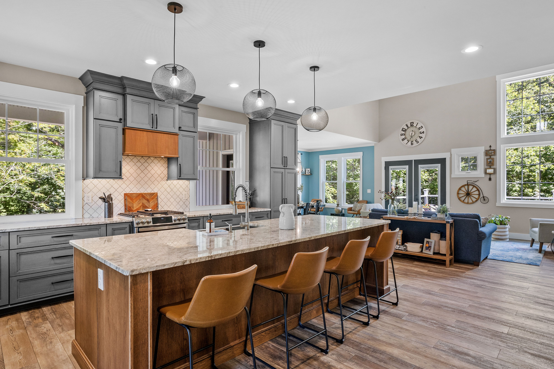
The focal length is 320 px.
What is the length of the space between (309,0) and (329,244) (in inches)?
87.2

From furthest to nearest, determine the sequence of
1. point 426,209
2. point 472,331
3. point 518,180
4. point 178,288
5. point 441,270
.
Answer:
point 518,180
point 426,209
point 441,270
point 472,331
point 178,288

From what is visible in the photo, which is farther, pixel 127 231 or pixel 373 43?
pixel 127 231

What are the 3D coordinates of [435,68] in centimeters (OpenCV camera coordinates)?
(187, -138, 378)

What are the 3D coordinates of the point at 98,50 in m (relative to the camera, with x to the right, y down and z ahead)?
(-1.84, -1.38, 3.27)

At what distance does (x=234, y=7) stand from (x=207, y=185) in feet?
11.4

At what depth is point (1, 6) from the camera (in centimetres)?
248

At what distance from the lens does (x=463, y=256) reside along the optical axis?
5.26m

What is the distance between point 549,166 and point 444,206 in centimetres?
420

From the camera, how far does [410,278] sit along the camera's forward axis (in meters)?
4.43

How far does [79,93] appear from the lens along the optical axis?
4118 millimetres

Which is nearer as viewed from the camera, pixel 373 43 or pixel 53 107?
pixel 373 43

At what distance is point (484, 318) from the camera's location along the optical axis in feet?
10.1

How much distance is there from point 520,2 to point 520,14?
193 millimetres

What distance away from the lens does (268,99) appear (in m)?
2.83

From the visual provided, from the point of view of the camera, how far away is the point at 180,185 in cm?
511

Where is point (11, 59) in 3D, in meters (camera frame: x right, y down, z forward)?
(-2.93, -1.38, 3.50)

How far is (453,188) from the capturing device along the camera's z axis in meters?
8.58

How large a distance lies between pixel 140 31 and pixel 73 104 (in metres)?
1.83

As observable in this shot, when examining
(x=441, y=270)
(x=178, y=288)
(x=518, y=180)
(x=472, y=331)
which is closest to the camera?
(x=178, y=288)

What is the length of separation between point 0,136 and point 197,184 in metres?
2.59

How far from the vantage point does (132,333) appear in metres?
1.64

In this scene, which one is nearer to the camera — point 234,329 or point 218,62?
point 234,329
